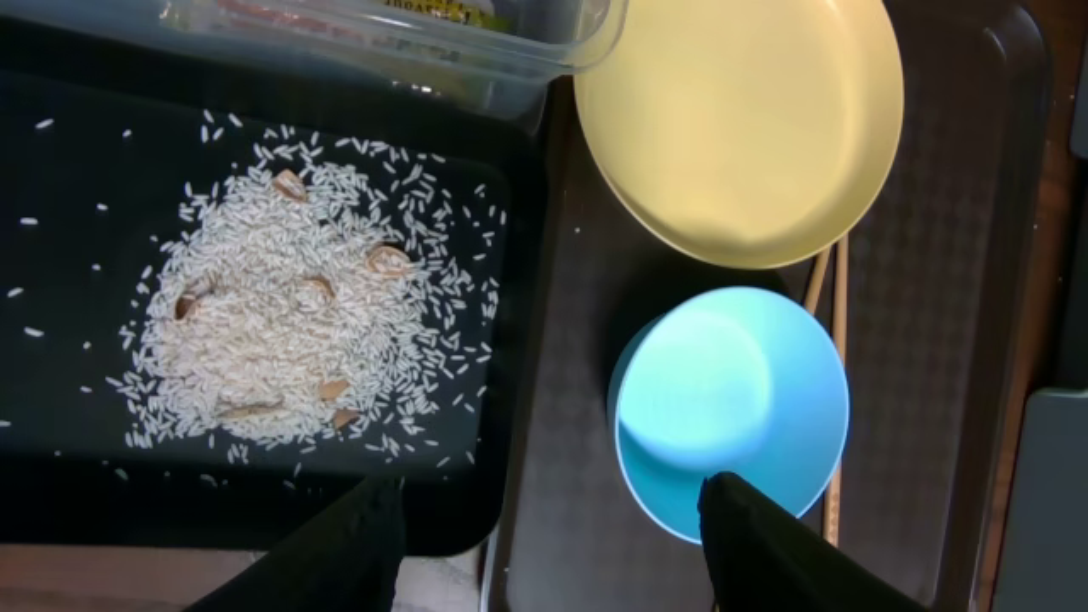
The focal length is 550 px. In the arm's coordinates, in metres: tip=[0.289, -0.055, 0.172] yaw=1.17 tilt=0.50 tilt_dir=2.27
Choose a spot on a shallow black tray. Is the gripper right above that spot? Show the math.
Shallow black tray: at (114, 85)
Spot straight below the gripper: (456, 371)
Error right in the picture ≈ -0.142 m
Error up in the picture ≈ 0.121 m
Picture right, in the arm's axes = (cos(yaw), sin(yaw)) = (cos(1.17), sin(1.17)) = (0.390, 0.921)
Picture up, in the arm's axes = (-sin(yaw), cos(yaw)) = (-0.921, 0.390)
Move = error right * picture right + error up * picture up = -0.142 * (0.390, 0.921) + 0.121 * (-0.921, 0.390) = (-0.167, -0.084) m
New position = tip + move = (0.289, -0.055) + (-0.167, -0.084) = (0.122, -0.139) m
Length of the move = sqrt((-0.167)^2 + (-0.084)^2) = 0.187 m
Lined up (within 0.02 m)? 0.187 >= 0.02, so no
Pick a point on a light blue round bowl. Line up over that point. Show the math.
Light blue round bowl: at (726, 390)
Spot straight below the gripper: (456, 371)
Error right in the picture ≈ 0.146 m
Error up in the picture ≈ -0.013 m
Picture right, in the arm's axes = (cos(yaw), sin(yaw)) = (cos(1.17), sin(1.17)) = (0.390, 0.921)
Picture up, in the arm's axes = (-sin(yaw), cos(yaw)) = (-0.921, 0.390)
Move = error right * picture right + error up * picture up = 0.146 * (0.390, 0.921) + (-0.013) * (-0.921, 0.390) = (0.069, 0.129) m
New position = tip + move = (0.289, -0.055) + (0.069, 0.129) = (0.358, 0.074) m
Length of the move = sqrt(0.069^2 + 0.129^2) = 0.146 m
Lined up before moving (within 0.02 m)? 0.146 >= 0.02, so no
